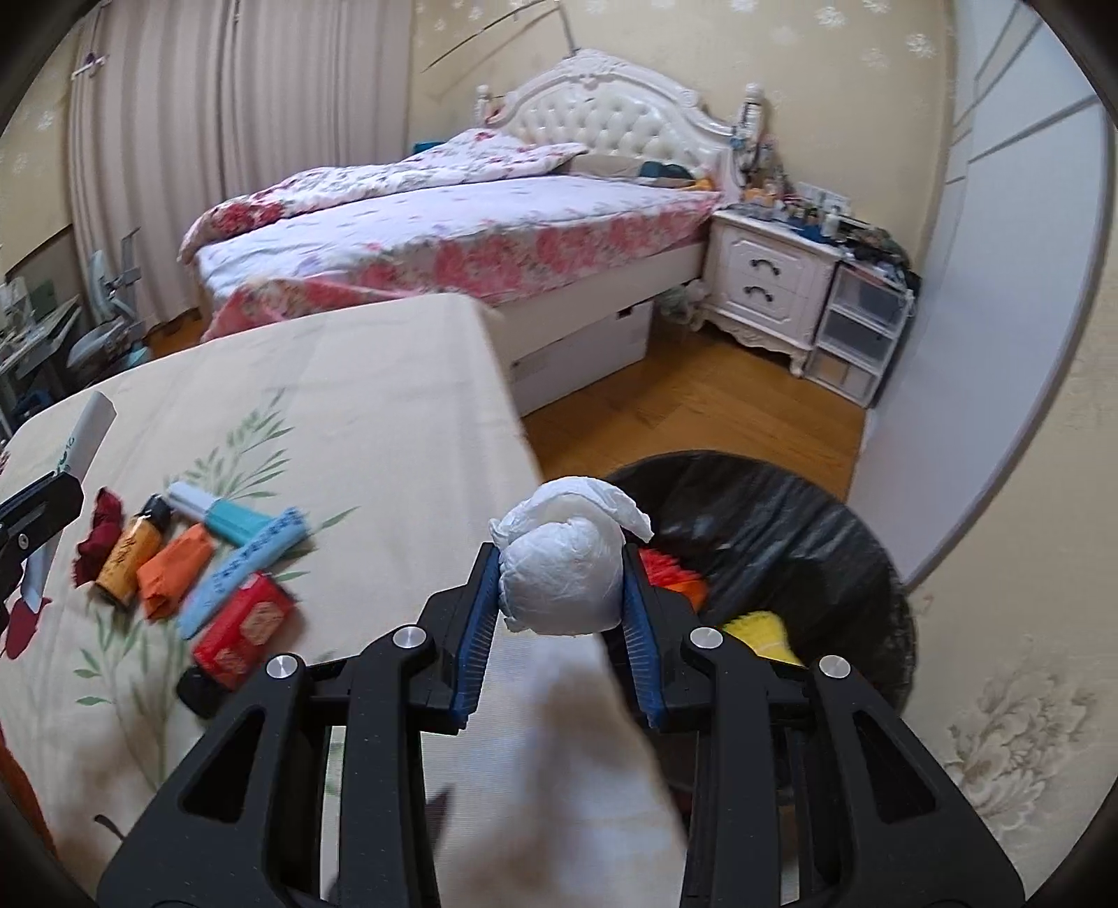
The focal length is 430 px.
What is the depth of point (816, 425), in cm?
135.0
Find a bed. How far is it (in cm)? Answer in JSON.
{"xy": [455, 230], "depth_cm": 75.5}
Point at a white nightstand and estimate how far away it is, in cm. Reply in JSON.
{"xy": [768, 279], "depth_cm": 146.1}
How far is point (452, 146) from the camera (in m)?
2.00
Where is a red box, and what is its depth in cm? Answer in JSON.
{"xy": [244, 621], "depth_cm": 12.3}
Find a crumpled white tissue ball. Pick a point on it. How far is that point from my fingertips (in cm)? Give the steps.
Where the fingertips would meet: at (564, 569), depth: about 12.9 cm
Crumpled white tissue ball: at (563, 580), depth: about 9.7 cm
Ahead = object depth - fingertip depth = 9.7 - 12.9 = -3.2 cm
Right of the fingertips: about 0.0 cm
Down from the fingertips: about -0.6 cm
Straight-line distance = sqrt(ahead^2 + right^2 + down^2) = sqrt((-3.2)^2 + 0.0^2 + (-0.6)^2) = 3.3 cm
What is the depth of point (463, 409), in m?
0.26
